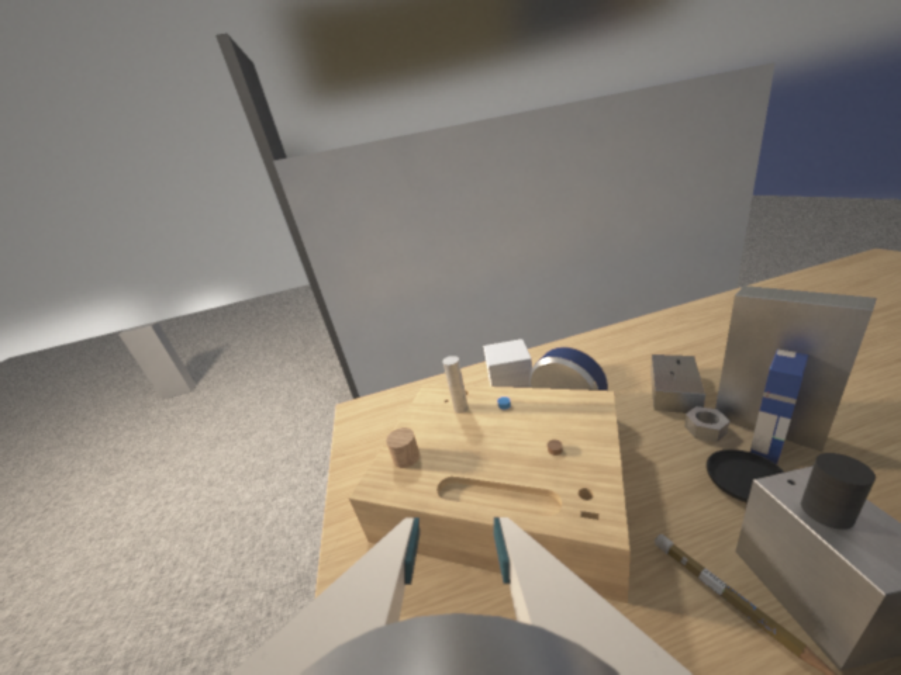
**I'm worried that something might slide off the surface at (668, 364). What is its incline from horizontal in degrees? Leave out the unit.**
1

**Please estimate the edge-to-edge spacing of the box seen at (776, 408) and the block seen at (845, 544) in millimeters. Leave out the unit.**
77

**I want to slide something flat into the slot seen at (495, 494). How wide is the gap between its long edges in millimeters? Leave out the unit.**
24

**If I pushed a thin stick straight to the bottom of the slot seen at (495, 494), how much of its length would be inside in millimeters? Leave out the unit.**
8

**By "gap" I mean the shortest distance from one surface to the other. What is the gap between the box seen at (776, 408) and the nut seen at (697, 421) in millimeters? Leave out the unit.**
21

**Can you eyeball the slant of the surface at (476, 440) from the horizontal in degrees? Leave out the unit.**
0

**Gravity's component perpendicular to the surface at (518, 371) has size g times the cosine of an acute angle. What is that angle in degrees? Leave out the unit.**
90

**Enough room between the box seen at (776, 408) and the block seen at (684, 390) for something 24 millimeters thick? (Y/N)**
Y.

